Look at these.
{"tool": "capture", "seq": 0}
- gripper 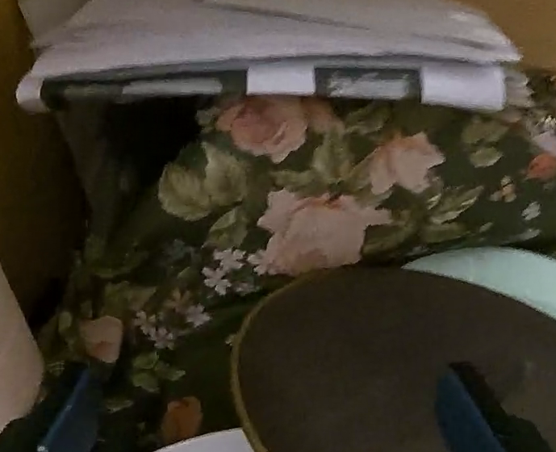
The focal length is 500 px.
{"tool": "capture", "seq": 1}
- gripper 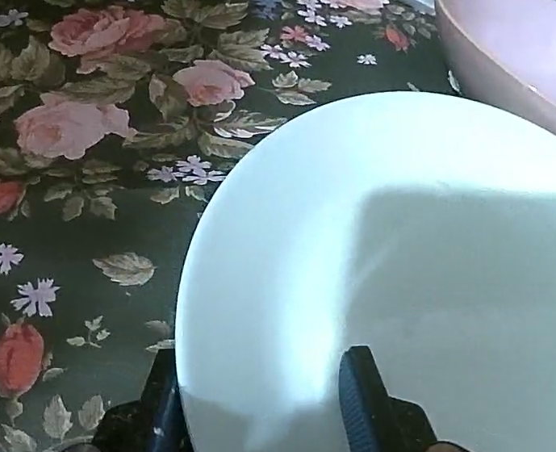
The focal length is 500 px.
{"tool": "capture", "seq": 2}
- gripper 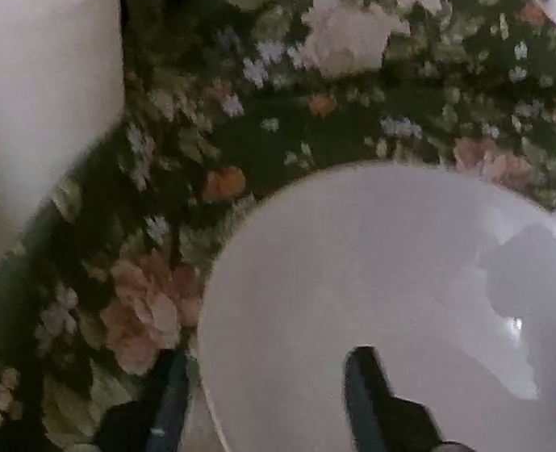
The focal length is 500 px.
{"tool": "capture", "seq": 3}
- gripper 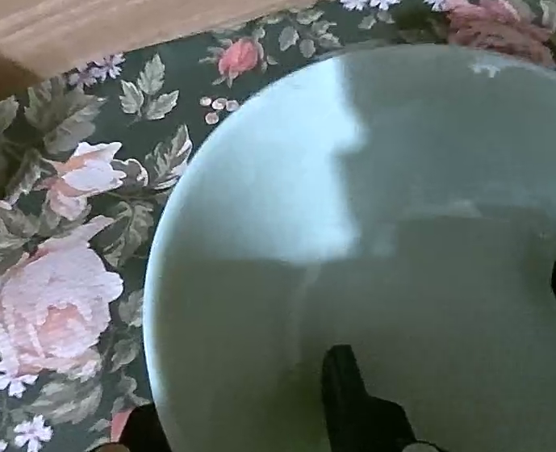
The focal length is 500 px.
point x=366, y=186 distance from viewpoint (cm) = 14
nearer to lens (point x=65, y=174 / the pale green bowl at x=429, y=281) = pale green bowl at x=429, y=281
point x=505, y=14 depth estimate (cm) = 23
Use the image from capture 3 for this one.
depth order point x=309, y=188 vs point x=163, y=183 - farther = point x=163, y=183
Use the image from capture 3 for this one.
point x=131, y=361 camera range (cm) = 14
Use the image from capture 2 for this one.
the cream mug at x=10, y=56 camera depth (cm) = 12
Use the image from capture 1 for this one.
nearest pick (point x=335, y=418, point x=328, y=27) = point x=335, y=418
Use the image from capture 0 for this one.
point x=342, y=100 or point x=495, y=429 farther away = point x=342, y=100
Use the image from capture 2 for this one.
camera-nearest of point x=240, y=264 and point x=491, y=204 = point x=240, y=264
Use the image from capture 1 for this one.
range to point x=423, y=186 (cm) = 16
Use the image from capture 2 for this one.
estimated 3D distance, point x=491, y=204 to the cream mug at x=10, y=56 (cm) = 17
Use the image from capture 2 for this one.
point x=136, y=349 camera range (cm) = 19
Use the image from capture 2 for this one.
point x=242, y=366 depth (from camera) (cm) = 12
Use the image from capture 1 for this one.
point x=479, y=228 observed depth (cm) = 16
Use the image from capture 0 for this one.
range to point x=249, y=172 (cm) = 22
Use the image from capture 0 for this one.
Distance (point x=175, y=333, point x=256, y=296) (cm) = 5
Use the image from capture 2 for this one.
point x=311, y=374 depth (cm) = 14
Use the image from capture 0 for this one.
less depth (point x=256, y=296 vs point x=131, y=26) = point x=131, y=26
